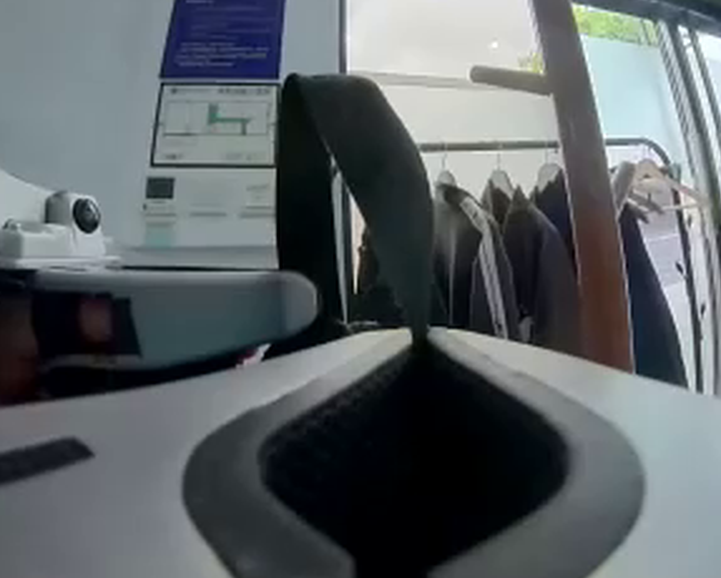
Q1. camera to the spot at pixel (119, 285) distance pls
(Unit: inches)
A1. 5 inches

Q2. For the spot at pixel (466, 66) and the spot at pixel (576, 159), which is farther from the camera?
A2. the spot at pixel (466, 66)

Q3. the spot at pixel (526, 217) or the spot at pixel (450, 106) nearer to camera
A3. the spot at pixel (526, 217)

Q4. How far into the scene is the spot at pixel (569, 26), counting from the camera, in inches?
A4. 8 inches

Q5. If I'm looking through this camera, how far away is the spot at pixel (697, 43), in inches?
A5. 48 inches

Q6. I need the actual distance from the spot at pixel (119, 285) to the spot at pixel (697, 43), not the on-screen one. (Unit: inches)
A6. 98 inches

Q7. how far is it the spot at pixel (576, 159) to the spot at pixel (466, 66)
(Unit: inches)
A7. 49 inches

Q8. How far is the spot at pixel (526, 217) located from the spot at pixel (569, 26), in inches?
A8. 22 inches

